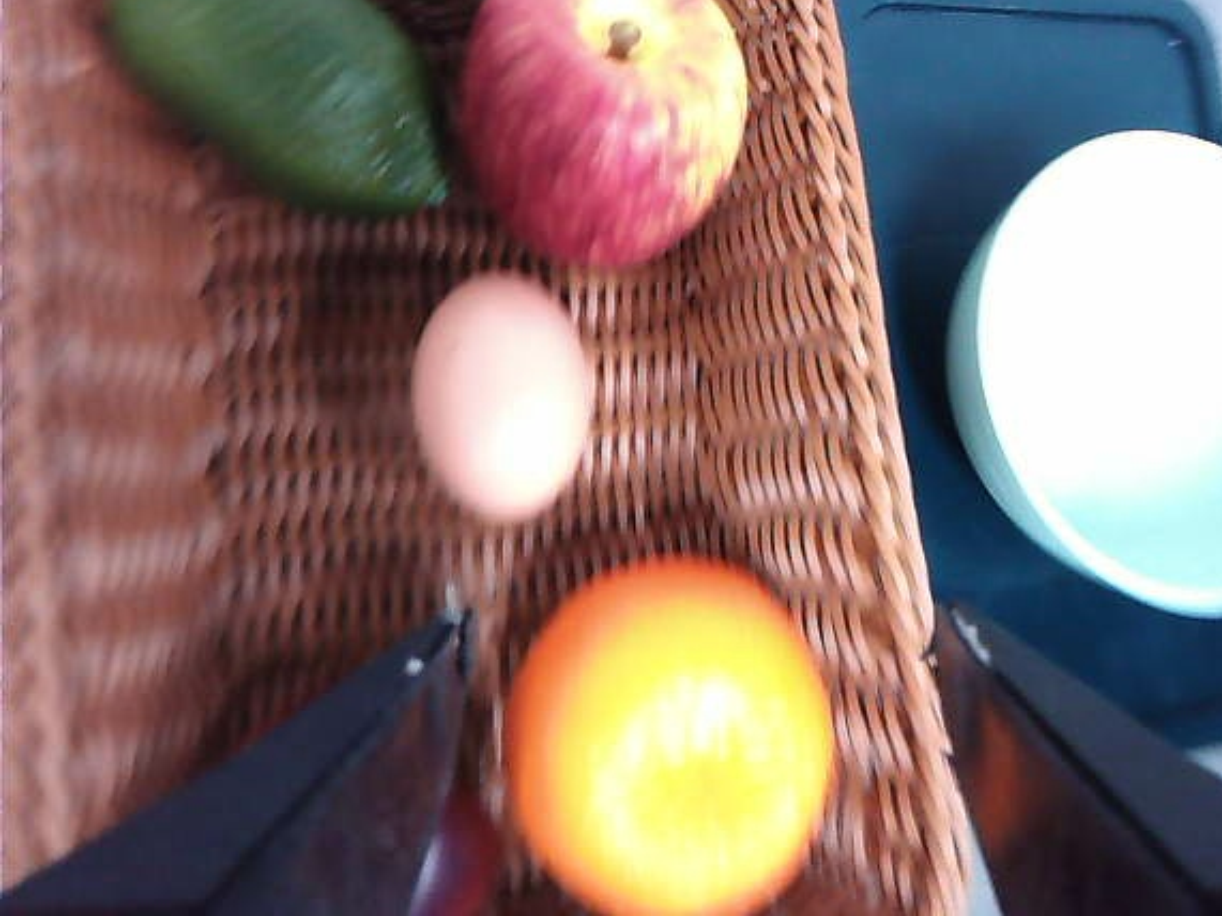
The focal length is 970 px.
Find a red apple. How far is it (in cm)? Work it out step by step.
Pixel: (606, 71)
Endpoints: (462, 83), (741, 129)
Span in the image = √((741 - 462)² + (129 - 83)²) = 283 px
True span ≈ 6.5 cm
Distance = focal length × true span / span in the image = 970 × 6.5 / 283 = 22.3 cm
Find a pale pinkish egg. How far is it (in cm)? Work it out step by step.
Pixel: (501, 369)
Endpoints: (502, 275), (502, 521)
Span in the image = 521 - 275 = 246 px
True span ≈ 6.1 cm
Distance = focal length × true span / span in the image = 970 × 6.1 / 246 = 24.1 cm
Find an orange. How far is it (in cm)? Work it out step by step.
Pixel: (668, 733)
Endpoints: (506, 737), (833, 737)
Span in the image = 833 - 506 = 327 px
True span ≈ 7.5 cm
Distance = focal length × true span / span in the image = 970 × 7.5 / 327 = 22.2 cm
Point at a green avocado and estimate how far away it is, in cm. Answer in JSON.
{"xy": [240, 28], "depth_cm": 20.9}
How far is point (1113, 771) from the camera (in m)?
0.086
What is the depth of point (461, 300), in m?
0.237
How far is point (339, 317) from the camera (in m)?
0.260
